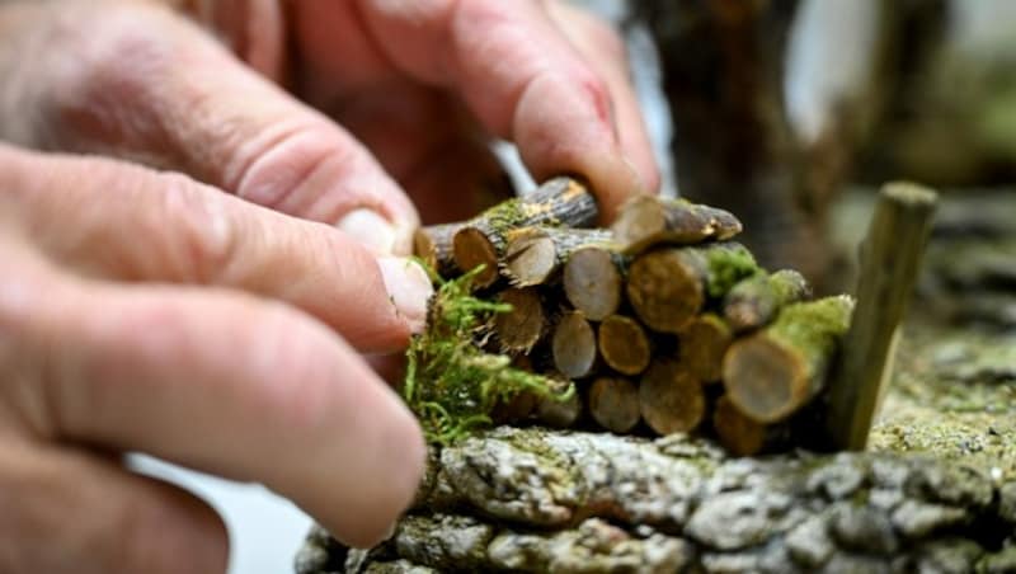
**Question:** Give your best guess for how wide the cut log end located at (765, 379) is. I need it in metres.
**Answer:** 0.012 meters

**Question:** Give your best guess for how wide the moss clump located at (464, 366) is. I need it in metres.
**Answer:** 0.023 meters

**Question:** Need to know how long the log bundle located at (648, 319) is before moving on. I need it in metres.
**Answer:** 0.063 meters

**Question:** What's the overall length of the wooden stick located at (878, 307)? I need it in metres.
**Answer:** 0.036 meters

